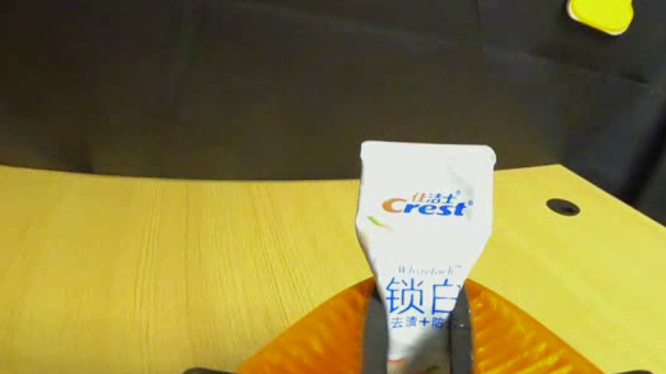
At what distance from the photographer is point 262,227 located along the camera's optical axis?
1.362 ft

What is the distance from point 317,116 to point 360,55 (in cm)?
8.8

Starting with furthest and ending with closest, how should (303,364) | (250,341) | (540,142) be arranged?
(540,142)
(250,341)
(303,364)

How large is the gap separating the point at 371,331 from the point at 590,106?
599 mm

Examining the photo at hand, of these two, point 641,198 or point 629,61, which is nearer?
point 629,61

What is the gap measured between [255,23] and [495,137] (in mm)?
354

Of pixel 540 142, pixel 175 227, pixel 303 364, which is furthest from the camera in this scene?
pixel 540 142

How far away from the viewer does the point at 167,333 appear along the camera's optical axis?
0.278 m

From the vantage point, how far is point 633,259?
0.397 meters

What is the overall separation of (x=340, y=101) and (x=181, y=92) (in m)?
0.166

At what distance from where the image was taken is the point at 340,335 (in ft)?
0.372

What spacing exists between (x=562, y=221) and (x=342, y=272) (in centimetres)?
30.7

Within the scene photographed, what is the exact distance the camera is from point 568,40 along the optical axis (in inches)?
17.17

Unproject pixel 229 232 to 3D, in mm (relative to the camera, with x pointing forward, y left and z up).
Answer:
(400, 105, -55)

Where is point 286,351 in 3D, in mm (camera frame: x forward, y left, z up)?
(106, 15, -52)

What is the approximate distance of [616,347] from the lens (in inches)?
10.98

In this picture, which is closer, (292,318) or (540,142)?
(292,318)

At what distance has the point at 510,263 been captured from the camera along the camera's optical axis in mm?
399

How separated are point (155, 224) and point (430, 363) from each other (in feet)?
1.116

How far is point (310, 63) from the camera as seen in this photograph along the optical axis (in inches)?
15.08

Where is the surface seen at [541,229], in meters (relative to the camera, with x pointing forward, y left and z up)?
(0.460, -0.254, -0.069)

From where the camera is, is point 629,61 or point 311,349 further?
point 629,61

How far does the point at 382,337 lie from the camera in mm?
111
